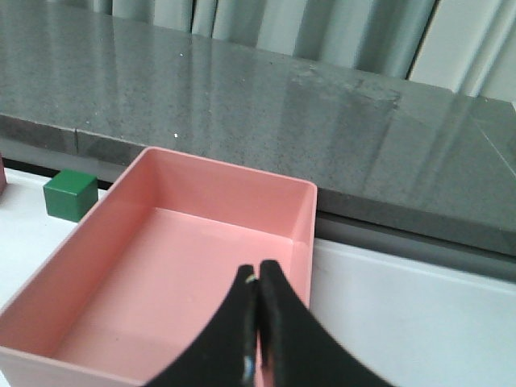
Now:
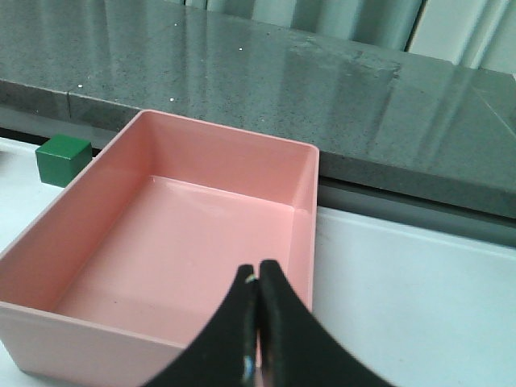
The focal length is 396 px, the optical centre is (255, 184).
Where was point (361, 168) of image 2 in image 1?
[358, 204]
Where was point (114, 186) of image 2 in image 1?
[118, 223]
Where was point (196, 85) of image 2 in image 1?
[199, 118]
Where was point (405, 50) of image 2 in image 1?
[406, 78]
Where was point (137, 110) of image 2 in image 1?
[142, 147]
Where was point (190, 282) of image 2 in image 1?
[190, 319]
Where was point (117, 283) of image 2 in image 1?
[119, 320]
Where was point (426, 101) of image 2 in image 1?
[424, 132]
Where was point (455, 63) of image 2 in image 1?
[455, 91]
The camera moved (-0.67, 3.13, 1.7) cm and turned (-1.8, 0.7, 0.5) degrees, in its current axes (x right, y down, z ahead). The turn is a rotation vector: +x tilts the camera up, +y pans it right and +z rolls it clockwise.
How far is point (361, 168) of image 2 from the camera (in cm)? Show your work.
Same point in image 1: (358, 204)
Lens distortion: small
Without the rotation = (358, 204) rotated by (1.8, -0.7, -0.5) degrees = (353, 191)
Shift in y = 191 - 168 = 23 px
Pixels from centre = 191 - 184 = 7 px
Depth = (focal length * move down - pixels from centre * move ahead) / shift = (396 * 3.13 - 7 * 1.7) / 23 = (1239.48 - 11.9) / 23 = 1227.58 / 23 = 53.4 cm
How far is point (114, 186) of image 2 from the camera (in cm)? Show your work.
Same point in image 1: (118, 223)
Lens distortion: small
Without the rotation = (118, 223) rotated by (1.8, -0.7, -0.5) degrees = (113, 212)
Shift in y = 212 - 186 = 26 px
Pixels from centre = 212 - 184 = 28 px
Depth = (focal length * move down - pixels from centre * move ahead) / shift = (396 * 3.13 - 28 * 1.7) / 26 = (1239.48 - 47.6) / 26 = 1191.88 / 26 = 45.8 cm
